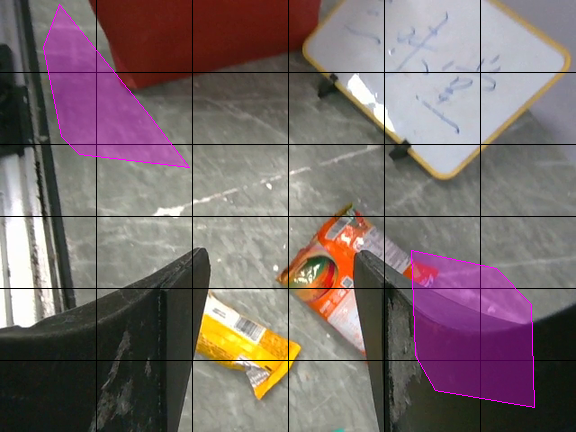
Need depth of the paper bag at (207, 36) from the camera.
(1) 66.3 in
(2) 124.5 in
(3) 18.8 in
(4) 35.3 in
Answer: 3
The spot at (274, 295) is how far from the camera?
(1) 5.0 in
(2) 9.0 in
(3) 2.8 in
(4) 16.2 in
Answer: 4
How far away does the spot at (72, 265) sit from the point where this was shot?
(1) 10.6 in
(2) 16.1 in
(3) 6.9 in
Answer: 2
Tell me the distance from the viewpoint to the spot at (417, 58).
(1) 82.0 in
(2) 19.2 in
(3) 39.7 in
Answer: 2
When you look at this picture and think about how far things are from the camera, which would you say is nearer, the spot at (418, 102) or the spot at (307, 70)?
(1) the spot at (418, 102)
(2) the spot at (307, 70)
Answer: 1
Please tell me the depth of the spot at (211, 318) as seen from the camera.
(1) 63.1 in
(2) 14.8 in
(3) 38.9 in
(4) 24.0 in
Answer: 2
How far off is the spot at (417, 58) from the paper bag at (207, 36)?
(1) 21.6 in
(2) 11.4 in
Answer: 2
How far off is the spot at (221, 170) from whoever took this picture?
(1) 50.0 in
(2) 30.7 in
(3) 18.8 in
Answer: 3
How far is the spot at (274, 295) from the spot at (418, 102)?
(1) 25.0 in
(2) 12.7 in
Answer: 2
